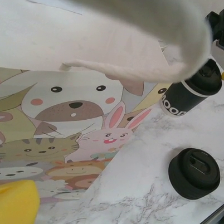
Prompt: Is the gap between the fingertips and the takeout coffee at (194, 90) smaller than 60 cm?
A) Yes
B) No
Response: A

